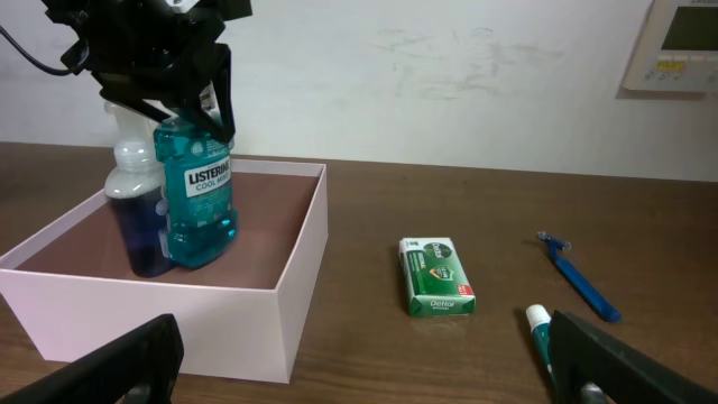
Prompt: If the wrist camera rolled 180 degrees about its lens axis, on which side of the blue soap bottle at [193, 156] would the green soap pack appear, left or right?
Response: Left.

Prompt: From the viewpoint of someone standing in front of the camera but facing toward the lens, on which side, right or left, does the blue soap bottle at [193, 156] sit relative to the green soap pack?
Response: Right.

